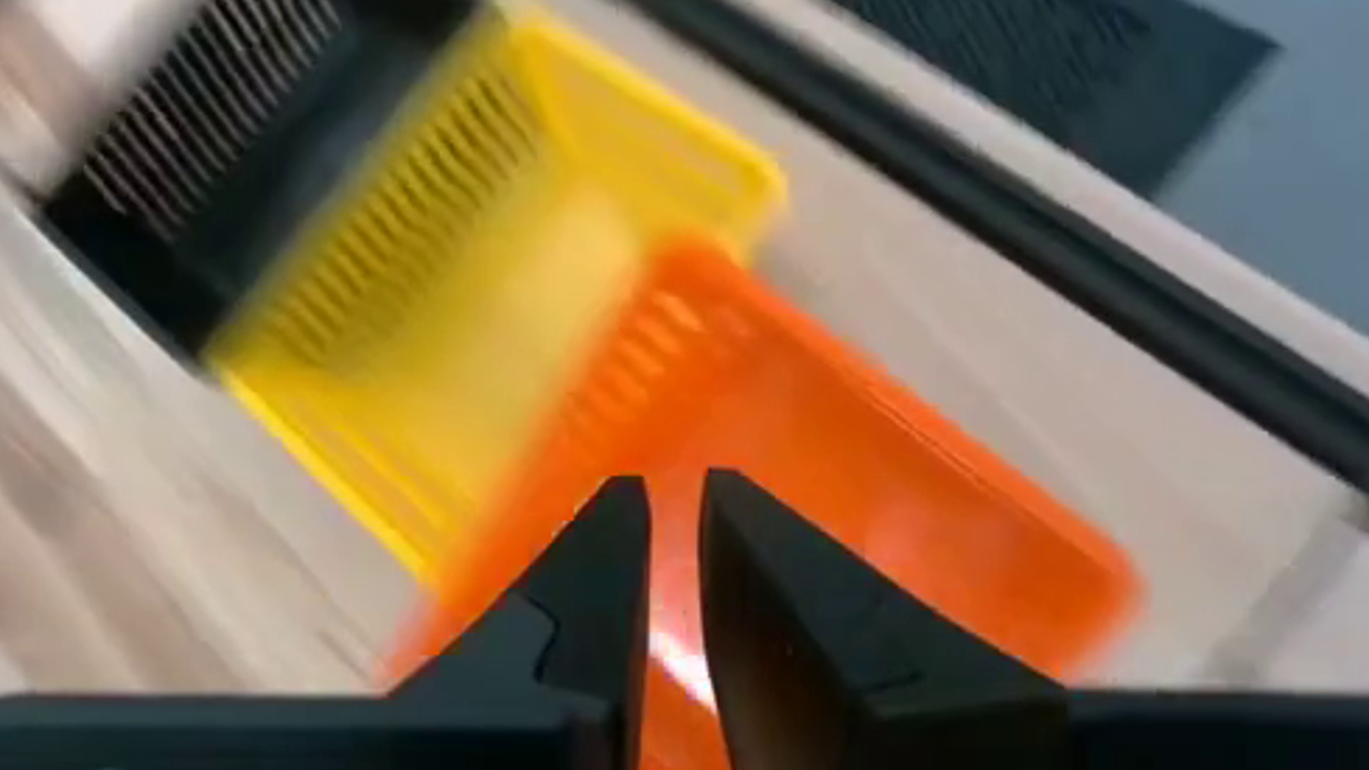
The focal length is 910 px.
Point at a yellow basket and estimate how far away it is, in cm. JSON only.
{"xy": [401, 343], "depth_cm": 34.7}
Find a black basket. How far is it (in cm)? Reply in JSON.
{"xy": [242, 130], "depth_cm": 38.8}
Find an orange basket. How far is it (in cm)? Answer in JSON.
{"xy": [720, 385], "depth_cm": 30.7}
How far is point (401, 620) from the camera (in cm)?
35.6
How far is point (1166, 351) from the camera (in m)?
0.286
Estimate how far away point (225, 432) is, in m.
0.401
